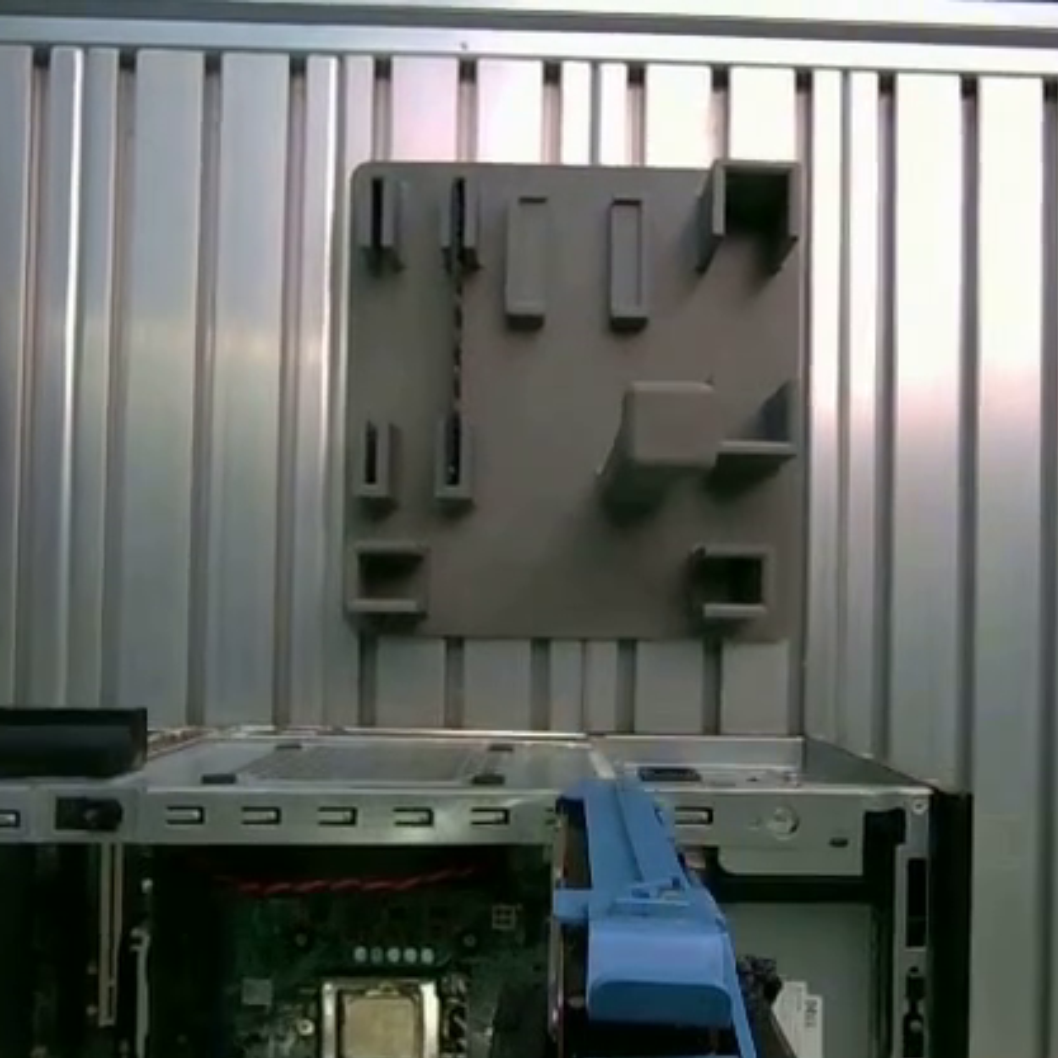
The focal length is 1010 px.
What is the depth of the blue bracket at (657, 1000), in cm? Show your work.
Actual span ≈ 1.9 cm
Edges: (588, 1007), (739, 992)
Span in the image = √((739 − 588)² + (1007 − 992)²) = 152 px
Depth = focal length × actual span ÷ span in the image = 1010 × 1.9 ÷ 152 = 12.6 cm
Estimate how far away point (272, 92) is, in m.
0.464
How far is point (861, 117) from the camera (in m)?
0.473
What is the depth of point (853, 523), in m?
0.469
